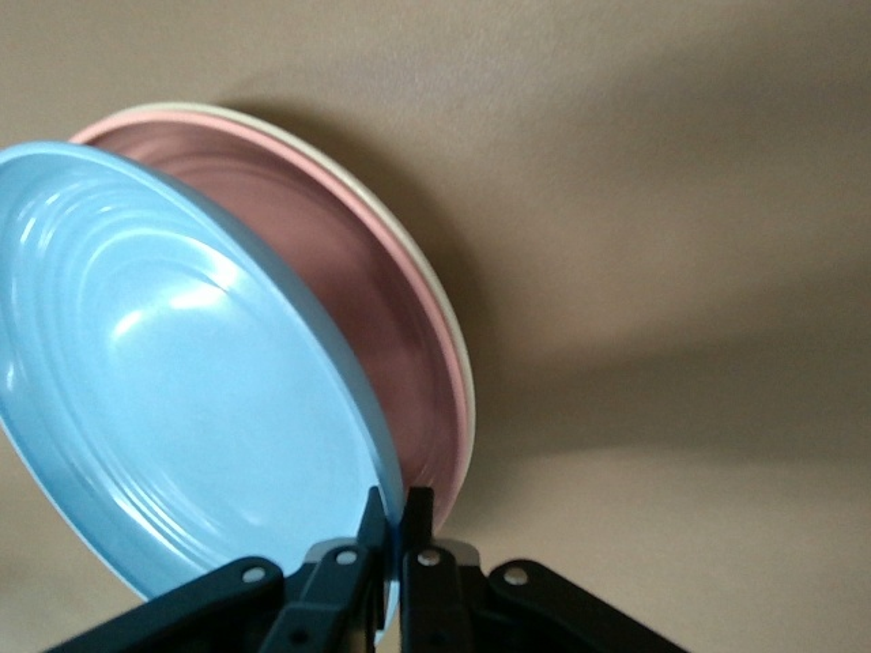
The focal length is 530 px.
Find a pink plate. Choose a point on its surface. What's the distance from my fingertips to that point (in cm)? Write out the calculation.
Where the fingertips would meet: at (404, 520), depth ~ 16.4 cm
Pink plate: at (301, 203), depth ~ 18.8 cm
Forward = object depth - fingertip depth = 18.8 - 16.4 = 2.4 cm
Right of the fingertips ~ -3.8 cm
Down from the fingertips ~ -10.5 cm
Total distance = sqrt(forward**2 + right**2 + down**2) = sqrt(2.4**2 + (-3.8)**2 + (-10.5)**2) = 11.4 cm
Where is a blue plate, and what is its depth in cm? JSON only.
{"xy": [188, 407], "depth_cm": 19.2}
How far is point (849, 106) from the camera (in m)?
0.131
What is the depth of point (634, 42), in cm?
14.0
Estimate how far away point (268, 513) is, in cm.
20.0
